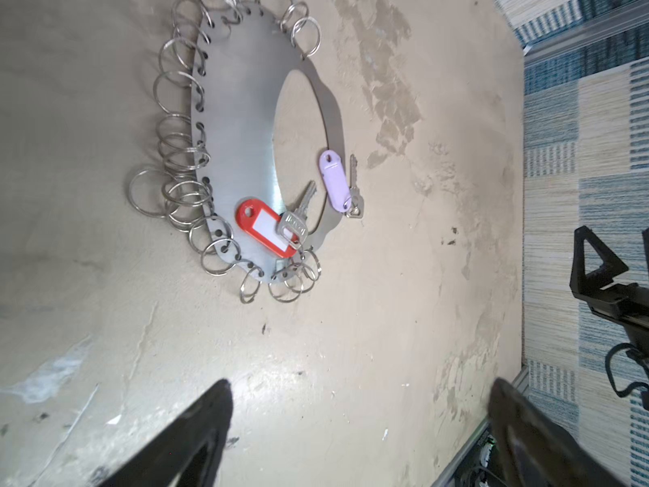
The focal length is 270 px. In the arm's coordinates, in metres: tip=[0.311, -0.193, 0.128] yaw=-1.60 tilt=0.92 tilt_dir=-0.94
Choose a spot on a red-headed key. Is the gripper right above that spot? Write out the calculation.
Red-headed key: pixel (258, 218)
Going straight down, the gripper lands at: (236, 327)
Gap right in the picture ≈ 0.011 m
Gap up in the picture ≈ 0.064 m
Picture right, in the arm's axes = (cos(yaw), sin(yaw)) = (cos(-1.60), sin(-1.60)) = (-0.029, -1.000)
Picture up, in the arm's axes = (-sin(yaw), cos(yaw)) = (1.000, -0.029)
Move = gap right × picture right + gap up × picture up = 0.011 × (-0.029, -1.000) + 0.064 × (1.000, -0.029) = (0.064, -0.013) m
Goal = tip + move = (0.311, -0.193) + (0.064, -0.013) = (0.375, -0.206) m
Distance to move = √(0.064² + (-0.013)²) = 0.065 m
Lined up (within 0.02 m)? 0.065 ≥ 0.02, so no
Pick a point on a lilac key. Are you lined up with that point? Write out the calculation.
Lilac key: pixel (331, 166)
Going straight down, the gripper lands at: (236, 327)
Gap right in the picture ≈ 0.071 m
Gap up in the picture ≈ 0.108 m
Picture right, in the arm's axes = (cos(yaw), sin(yaw)) = (cos(-1.60), sin(-1.60)) = (-0.029, -1.000)
Picture up, in the arm's axes = (-sin(yaw), cos(yaw)) = (1.000, -0.029)
Move = gap right × picture right + gap up × picture up = 0.071 × (-0.029, -1.000) + 0.108 × (1.000, -0.029) = (0.106, -0.074) m
Goal = tip + move = (0.311, -0.193) + (0.106, -0.074) = (0.417, -0.267) m
Distance to move = √(0.106² + (-0.074)²) = 0.129 m
Lined up (within 0.02 m)? 0.129 ≥ 0.02, so no
